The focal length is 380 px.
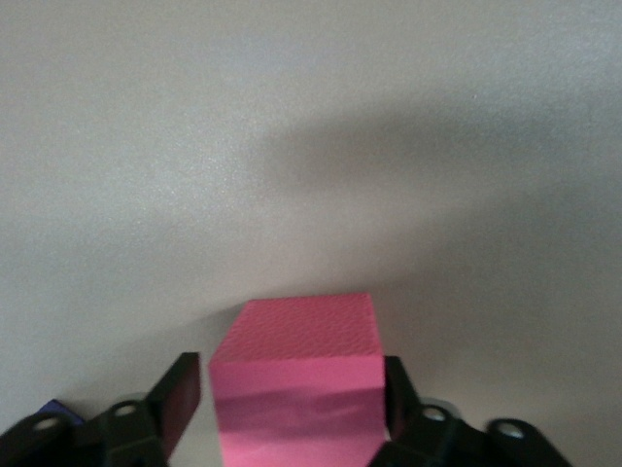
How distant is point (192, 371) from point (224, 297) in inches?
1.80

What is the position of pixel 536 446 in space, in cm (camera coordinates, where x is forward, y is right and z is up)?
(9.5, 5.7, -5.3)

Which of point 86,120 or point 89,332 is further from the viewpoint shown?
point 89,332

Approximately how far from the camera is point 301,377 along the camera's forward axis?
12.8cm

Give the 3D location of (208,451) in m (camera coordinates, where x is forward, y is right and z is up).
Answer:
(0.206, -0.058, -0.118)

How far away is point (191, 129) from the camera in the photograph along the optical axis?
6.71 inches

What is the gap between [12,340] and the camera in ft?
0.651

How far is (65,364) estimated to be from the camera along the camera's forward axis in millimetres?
200

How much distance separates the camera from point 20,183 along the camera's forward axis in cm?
18.0

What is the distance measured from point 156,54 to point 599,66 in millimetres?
188

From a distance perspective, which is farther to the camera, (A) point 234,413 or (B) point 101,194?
(B) point 101,194

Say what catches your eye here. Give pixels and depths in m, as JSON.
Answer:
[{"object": "red block", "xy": [296, 379], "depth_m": 0.129}]

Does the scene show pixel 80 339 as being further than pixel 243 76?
Yes

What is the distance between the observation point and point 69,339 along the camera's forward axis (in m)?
0.196

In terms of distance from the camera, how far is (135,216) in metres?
0.180

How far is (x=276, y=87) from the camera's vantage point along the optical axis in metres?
0.165

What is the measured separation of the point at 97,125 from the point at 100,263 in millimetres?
66

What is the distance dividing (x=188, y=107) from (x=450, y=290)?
0.148 metres
